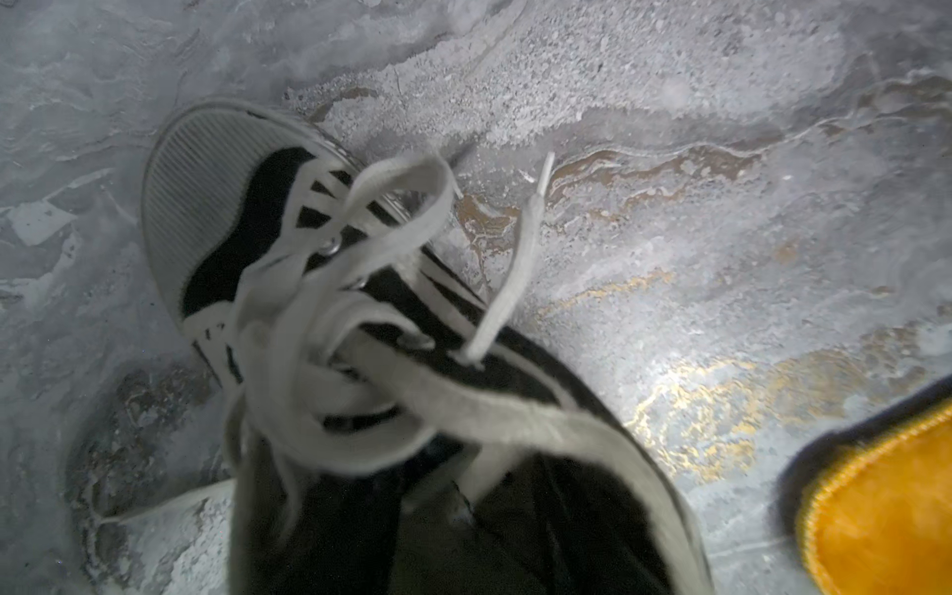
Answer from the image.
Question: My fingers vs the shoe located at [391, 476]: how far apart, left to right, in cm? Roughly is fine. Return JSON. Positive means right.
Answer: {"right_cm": -2}

